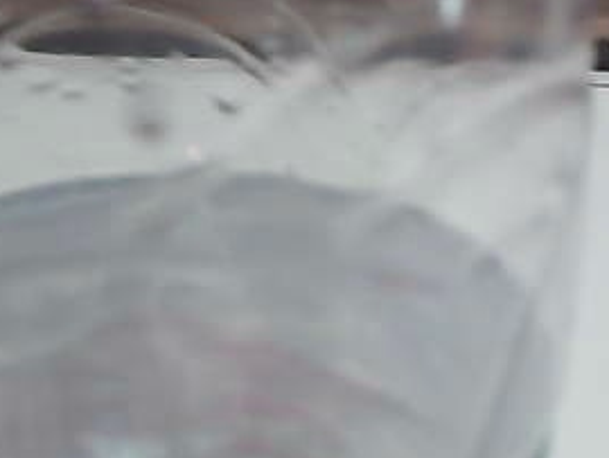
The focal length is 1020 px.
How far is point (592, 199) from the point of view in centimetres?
38.6

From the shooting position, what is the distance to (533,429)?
270 millimetres

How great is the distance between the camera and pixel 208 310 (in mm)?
337

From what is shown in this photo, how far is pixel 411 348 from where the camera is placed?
0.316 m

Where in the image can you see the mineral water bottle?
(136, 368)

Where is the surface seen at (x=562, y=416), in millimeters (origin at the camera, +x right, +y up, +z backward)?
(67, -49, -272)

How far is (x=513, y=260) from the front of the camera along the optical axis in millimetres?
359

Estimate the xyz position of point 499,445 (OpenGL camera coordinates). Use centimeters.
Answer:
(5.1, -5.7, -27.2)

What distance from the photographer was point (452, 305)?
33.7cm

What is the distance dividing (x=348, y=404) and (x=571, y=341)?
6.8cm

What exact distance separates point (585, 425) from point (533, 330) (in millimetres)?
52

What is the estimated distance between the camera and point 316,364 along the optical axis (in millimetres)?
308

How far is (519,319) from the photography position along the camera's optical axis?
32.7 centimetres

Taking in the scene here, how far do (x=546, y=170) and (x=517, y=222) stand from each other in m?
0.042
